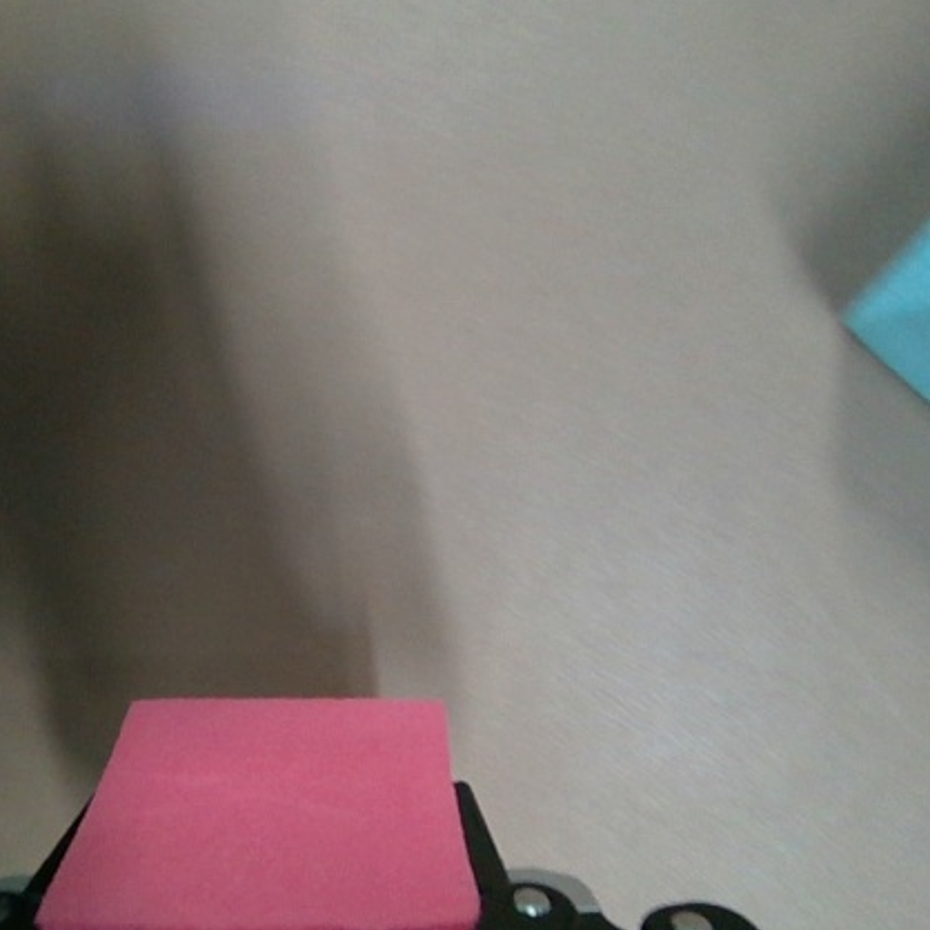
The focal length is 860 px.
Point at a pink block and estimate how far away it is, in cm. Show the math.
Location: (263, 882)
Edge pixels: (61, 868), (468, 868)
Apparent size = 468 - 61 = 407 px
Actual size ≈ 5.3 cm
Depth = focal length * actual size / apparent size = 860 * 5.3 / 407 = 11.2 cm
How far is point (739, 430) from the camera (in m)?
0.190
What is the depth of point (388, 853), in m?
0.115
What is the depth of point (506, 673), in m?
0.198
